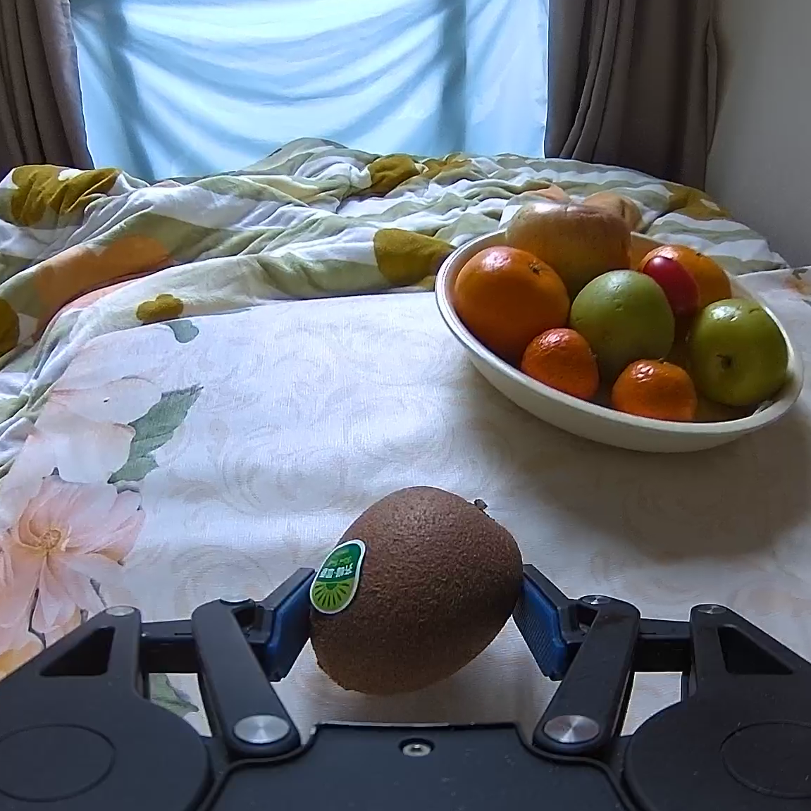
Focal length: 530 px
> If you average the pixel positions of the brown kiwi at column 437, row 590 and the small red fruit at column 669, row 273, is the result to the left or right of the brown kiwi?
right
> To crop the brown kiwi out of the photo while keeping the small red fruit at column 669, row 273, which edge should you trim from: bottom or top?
bottom
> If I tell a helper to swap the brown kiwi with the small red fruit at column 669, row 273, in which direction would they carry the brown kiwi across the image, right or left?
right
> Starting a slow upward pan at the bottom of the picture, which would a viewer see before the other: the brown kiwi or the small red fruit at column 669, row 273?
the brown kiwi
